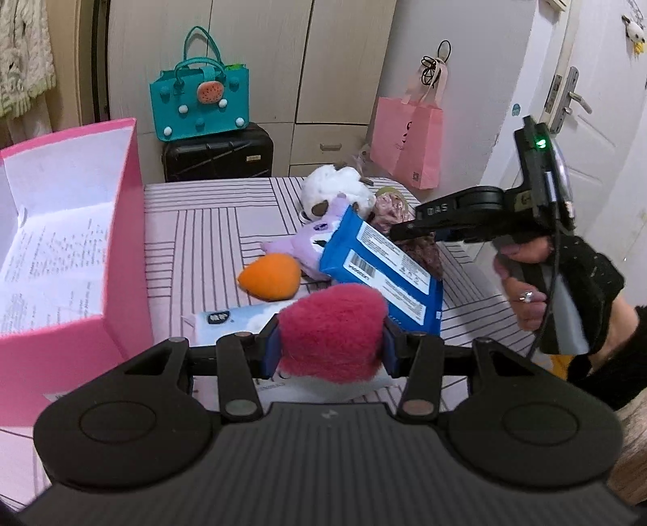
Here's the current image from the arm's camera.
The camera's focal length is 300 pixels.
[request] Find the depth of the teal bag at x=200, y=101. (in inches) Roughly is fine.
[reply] 29
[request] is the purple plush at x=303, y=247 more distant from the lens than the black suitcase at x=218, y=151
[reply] no
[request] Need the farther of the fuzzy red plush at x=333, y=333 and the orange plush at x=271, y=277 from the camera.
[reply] orange plush
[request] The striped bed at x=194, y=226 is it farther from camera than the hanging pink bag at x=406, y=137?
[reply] no
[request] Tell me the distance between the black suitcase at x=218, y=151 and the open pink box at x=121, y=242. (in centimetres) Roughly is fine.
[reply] 76
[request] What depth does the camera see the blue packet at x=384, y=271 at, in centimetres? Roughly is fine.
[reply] 26
